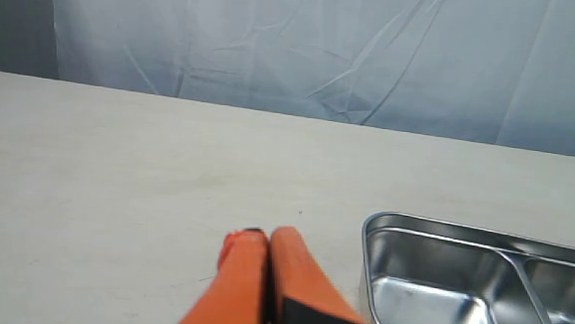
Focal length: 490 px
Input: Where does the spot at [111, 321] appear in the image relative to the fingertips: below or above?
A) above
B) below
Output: B
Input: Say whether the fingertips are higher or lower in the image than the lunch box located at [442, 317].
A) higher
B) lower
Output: A
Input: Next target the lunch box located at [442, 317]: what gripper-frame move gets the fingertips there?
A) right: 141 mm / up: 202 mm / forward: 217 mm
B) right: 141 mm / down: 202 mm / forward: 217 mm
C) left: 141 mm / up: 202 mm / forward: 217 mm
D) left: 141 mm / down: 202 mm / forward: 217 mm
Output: B
